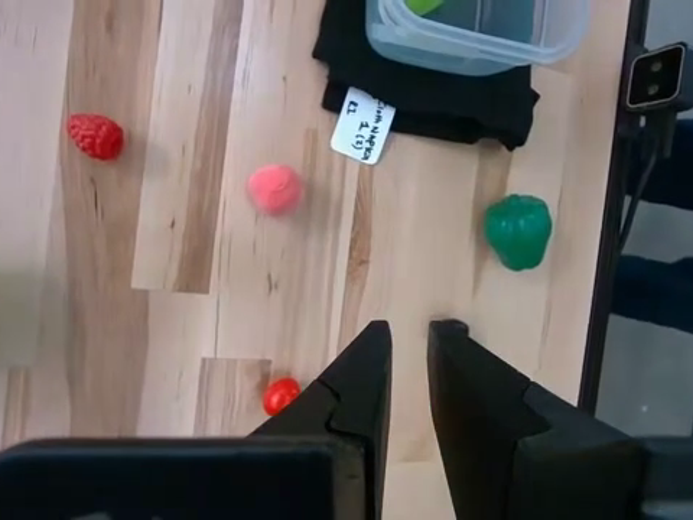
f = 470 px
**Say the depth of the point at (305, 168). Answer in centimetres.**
31.3cm or so.

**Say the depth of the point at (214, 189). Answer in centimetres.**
29.6cm or so.

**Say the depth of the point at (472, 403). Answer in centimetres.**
7.3cm or so.

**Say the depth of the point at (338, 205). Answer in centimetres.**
32.2cm or so.

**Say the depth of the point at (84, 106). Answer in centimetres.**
27.1cm or so.

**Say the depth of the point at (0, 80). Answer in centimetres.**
25.8cm or so.

